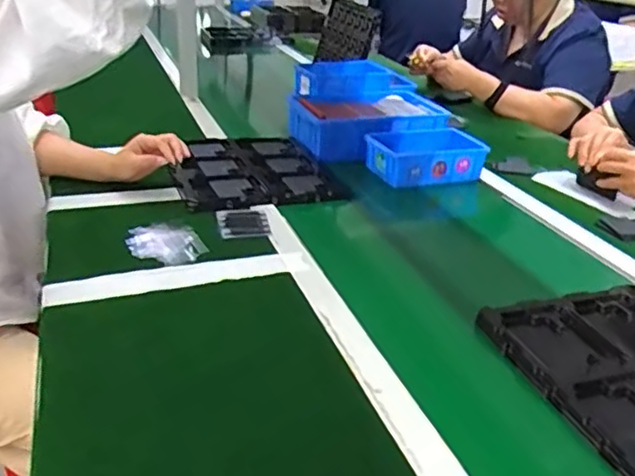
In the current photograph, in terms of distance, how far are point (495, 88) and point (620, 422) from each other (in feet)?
3.814

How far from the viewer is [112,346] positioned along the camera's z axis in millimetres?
681

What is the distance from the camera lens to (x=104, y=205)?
99.6 centimetres

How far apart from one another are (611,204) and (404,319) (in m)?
0.436

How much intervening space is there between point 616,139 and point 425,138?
0.341m

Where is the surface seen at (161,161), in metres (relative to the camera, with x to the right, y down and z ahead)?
(-0.249, -0.123, 1.009)

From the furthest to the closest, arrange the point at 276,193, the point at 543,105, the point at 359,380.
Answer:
the point at 543,105, the point at 276,193, the point at 359,380

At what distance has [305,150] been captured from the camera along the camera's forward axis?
1242 millimetres

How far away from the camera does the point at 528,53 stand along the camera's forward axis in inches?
64.74

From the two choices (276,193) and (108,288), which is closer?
(108,288)

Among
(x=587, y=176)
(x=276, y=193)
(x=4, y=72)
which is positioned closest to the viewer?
(x=4, y=72)

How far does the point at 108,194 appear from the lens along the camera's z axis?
3.289ft

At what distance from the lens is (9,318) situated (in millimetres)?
932

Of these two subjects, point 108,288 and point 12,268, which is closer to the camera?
point 108,288

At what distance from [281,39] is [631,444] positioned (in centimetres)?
196.4

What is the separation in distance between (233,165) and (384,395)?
61.9cm

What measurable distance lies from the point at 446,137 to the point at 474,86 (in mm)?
446

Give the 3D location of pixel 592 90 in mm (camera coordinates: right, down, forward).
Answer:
(708, -381, 1637)

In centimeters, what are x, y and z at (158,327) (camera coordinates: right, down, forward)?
(-18.0, 10.1, 71.5)

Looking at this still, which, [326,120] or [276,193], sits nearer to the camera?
[276,193]

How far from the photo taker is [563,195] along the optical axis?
1.147m

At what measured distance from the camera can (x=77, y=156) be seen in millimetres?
1062

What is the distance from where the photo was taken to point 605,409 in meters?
0.622
